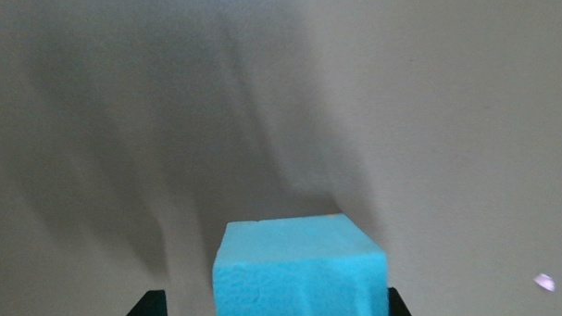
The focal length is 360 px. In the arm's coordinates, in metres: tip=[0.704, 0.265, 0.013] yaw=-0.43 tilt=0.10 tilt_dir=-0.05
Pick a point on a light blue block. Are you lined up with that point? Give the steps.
Light blue block: pixel (300, 301)
Going straight down, the gripper lands at: (272, 293)
Offset right in the picture ≈ 0.008 m
Offset up in the picture ≈ 0.019 m, after correcting for the viewing angle (in raw pixels, the point is below the landing spot)
Picture right, in the arm's axes = (cos(yaw), sin(yaw)) = (cos(-0.43), sin(-0.43)) = (0.909, -0.417)
Picture up, in the arm's axes = (-sin(yaw), cos(yaw)) = (0.417, 0.909)
Move = offset right · picture right + offset up · picture up = 0.008 · (0.909, -0.417) + 0.019 · (0.417, 0.909) = (0.015, 0.014) m
New position = tip + move = (0.704, 0.265) + (0.015, 0.014) = (0.719, 0.279) m
Distance to move = √(0.015² + 0.014²) = 0.021 m
Lined up (within 0.02 m)? 0.021 ≥ 0.02, so no
